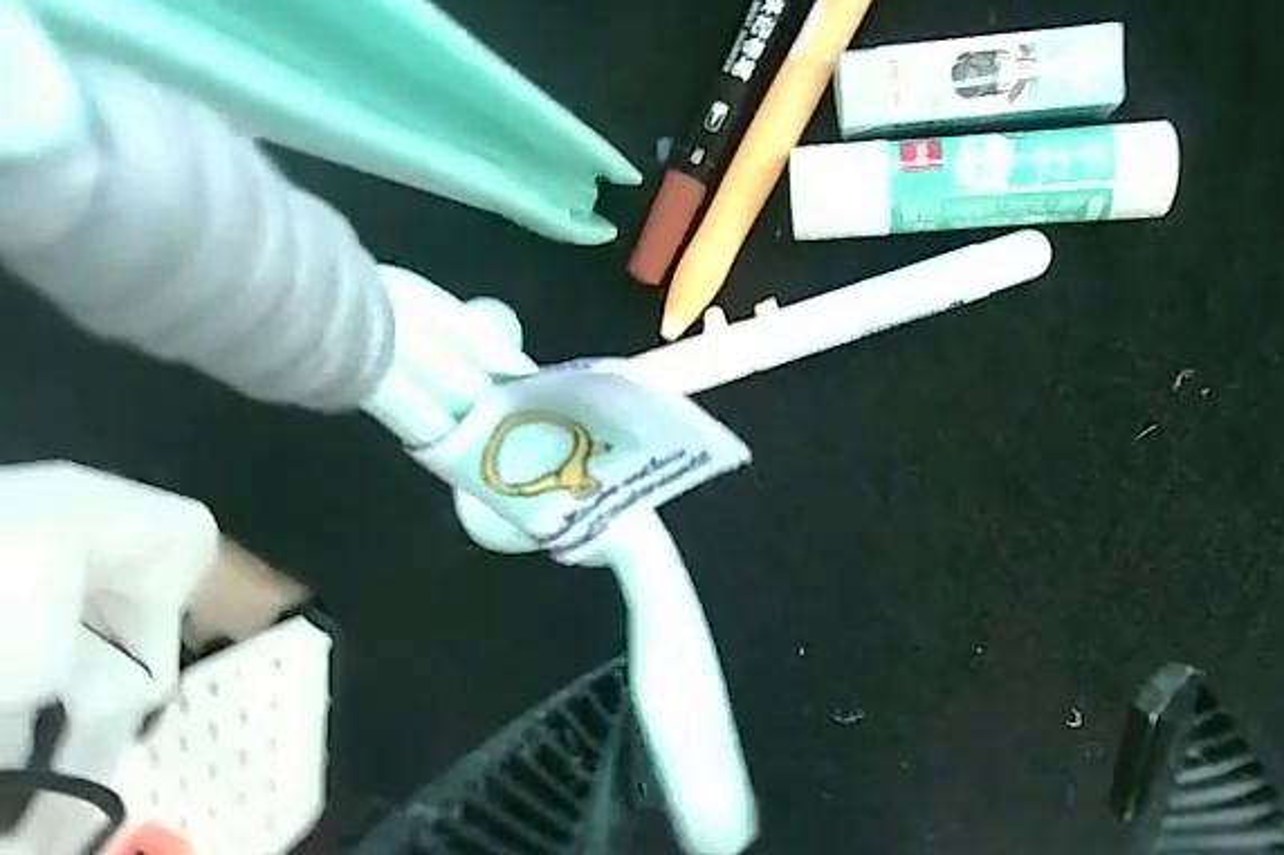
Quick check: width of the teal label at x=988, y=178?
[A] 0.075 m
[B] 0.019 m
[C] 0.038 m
[B]

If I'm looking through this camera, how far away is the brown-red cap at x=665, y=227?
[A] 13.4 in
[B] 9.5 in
[B]

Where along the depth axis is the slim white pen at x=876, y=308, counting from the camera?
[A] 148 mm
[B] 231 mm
[B]

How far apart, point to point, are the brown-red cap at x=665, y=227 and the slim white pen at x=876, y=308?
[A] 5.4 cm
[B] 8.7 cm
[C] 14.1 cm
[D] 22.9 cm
[A]

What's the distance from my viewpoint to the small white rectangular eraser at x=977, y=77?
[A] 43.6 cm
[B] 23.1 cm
[B]

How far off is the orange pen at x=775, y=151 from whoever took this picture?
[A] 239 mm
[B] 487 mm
[A]

